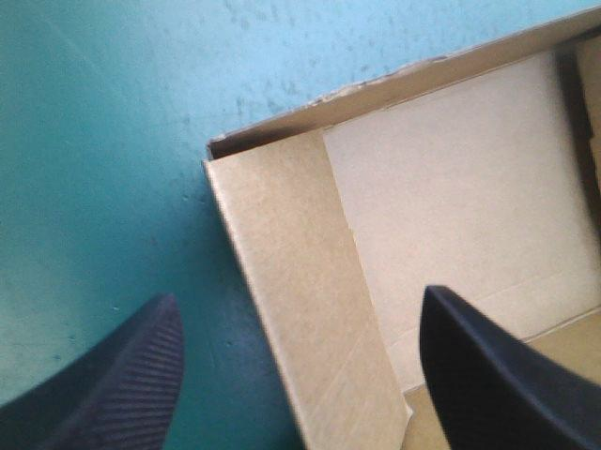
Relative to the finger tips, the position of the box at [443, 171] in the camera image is higher.
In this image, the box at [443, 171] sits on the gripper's right.
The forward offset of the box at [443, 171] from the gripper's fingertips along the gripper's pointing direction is 19 cm.
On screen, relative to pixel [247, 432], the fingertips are higher.
